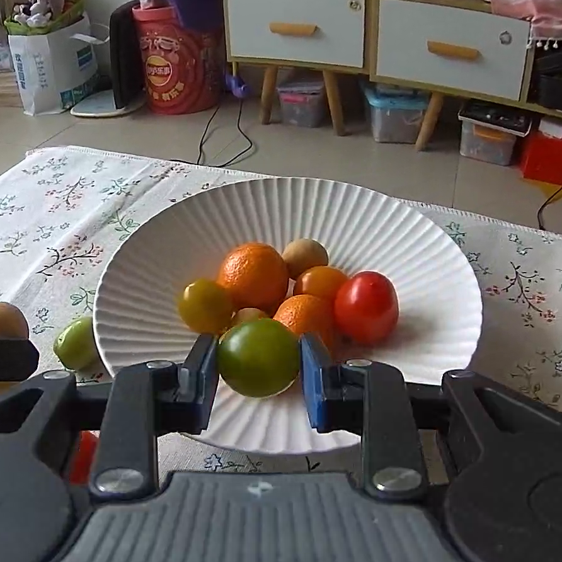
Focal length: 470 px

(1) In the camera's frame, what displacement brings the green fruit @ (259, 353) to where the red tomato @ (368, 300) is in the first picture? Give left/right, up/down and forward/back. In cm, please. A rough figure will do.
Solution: 5 cm right, 0 cm up, 10 cm forward
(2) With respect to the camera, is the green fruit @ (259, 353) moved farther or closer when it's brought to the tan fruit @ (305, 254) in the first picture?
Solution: farther
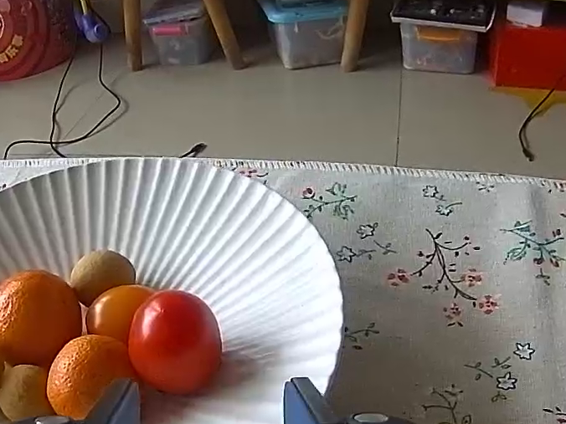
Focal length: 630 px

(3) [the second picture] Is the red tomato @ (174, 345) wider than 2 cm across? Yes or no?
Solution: yes
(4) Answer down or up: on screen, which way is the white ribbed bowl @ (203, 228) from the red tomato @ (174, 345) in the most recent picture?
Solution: up
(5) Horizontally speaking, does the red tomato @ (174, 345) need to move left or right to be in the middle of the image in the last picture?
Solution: right
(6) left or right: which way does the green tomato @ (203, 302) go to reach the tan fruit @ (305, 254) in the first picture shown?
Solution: right
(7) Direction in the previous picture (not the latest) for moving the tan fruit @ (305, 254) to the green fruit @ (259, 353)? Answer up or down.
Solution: down
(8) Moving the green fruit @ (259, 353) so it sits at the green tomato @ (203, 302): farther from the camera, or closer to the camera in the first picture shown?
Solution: farther
